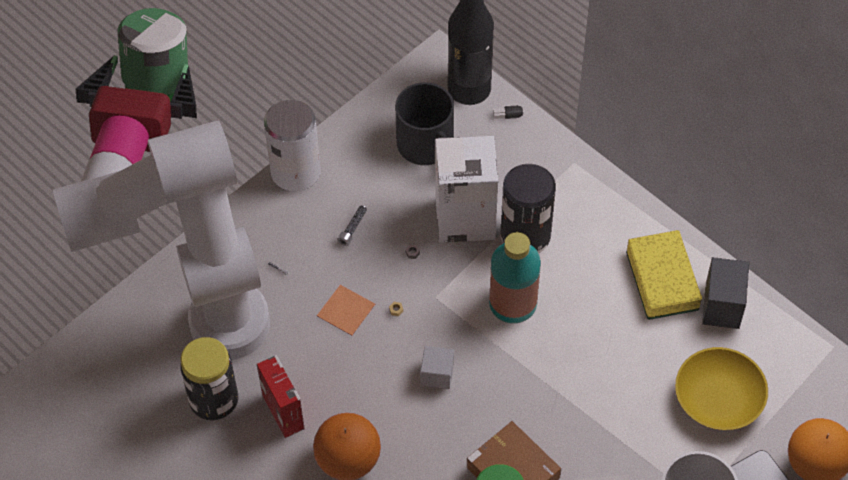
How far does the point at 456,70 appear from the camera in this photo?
238.1 cm

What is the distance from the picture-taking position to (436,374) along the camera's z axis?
7.144ft

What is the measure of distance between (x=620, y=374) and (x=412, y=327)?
26.6 cm

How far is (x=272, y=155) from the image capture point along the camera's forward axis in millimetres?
2307

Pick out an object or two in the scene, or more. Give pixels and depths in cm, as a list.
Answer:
- bolt (351, 227): 231.6 cm
- block (437, 367): 218.1 cm

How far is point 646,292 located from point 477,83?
0.38 metres

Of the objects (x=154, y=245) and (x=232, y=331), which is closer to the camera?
(x=232, y=331)

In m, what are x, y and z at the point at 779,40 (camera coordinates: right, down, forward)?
(0.506, -0.284, 2.549)

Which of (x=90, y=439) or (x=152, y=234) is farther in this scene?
(x=152, y=234)

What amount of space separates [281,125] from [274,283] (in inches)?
7.95

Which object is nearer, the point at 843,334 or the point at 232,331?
the point at 232,331

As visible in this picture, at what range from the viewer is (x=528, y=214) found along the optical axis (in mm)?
2219

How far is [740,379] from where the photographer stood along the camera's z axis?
7.226 feet

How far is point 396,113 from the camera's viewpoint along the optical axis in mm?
2330

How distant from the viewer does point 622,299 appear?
2272 mm

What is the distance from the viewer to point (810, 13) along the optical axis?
2459 mm

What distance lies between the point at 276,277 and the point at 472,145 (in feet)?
1.00

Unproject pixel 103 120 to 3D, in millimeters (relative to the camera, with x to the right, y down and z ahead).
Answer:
(-389, -145, 2175)
